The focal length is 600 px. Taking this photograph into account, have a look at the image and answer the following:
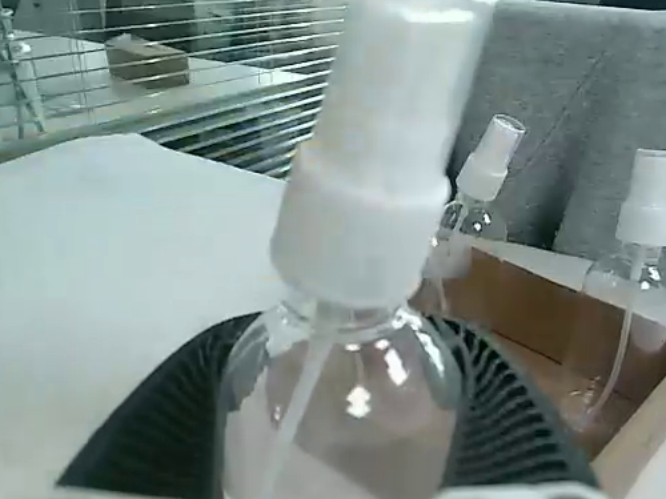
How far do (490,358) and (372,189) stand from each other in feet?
0.14

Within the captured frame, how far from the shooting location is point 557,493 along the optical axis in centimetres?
7.7

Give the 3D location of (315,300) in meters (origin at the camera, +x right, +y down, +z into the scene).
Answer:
(-0.003, 0.008, 0.095)

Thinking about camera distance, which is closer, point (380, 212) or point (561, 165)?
point (380, 212)

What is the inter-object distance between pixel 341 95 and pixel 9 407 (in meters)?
0.35

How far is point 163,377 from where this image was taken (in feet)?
0.33

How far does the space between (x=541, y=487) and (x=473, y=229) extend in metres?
0.30

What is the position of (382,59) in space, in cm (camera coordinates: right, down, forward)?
(0.7, -2.5, 7.8)

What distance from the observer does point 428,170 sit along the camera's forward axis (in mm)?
86

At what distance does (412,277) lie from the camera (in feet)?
0.31

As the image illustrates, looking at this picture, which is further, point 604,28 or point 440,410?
point 604,28

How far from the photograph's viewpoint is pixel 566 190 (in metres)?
0.53

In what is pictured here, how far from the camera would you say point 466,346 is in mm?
111

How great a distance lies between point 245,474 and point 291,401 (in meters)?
0.01

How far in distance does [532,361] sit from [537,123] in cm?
22.5

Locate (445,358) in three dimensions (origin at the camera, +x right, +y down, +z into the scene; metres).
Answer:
(0.020, 0.019, 0.105)

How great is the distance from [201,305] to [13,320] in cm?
12.6

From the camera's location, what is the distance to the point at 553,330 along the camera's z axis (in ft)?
1.32

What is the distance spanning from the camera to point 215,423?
3.77 inches

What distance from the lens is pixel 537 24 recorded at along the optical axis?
0.49 m
